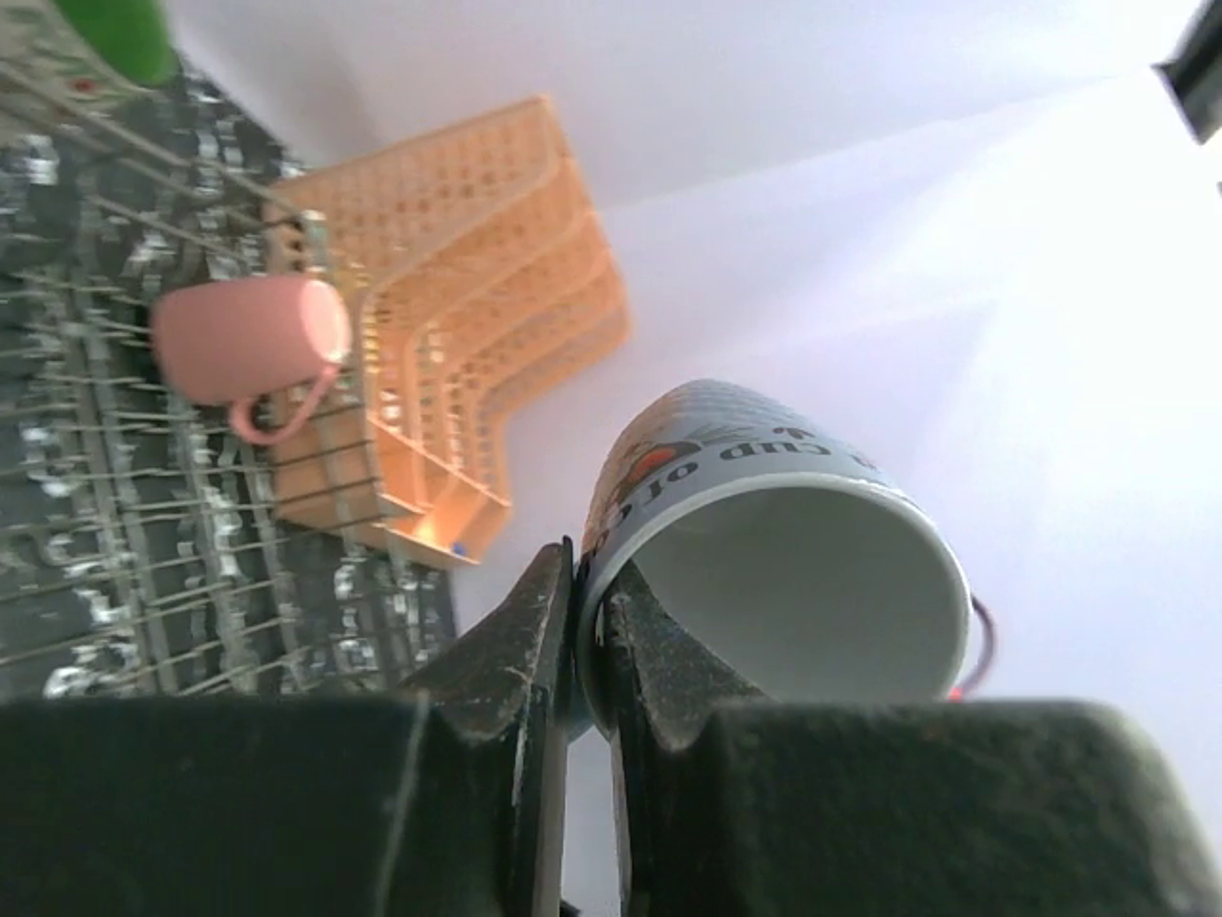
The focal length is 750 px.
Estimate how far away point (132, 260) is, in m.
0.498
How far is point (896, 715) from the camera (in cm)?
3.3
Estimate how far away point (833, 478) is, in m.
0.116
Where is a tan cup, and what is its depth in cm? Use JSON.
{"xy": [235, 342], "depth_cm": 48.5}
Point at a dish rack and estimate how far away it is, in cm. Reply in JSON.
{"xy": [405, 228], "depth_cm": 64.3}
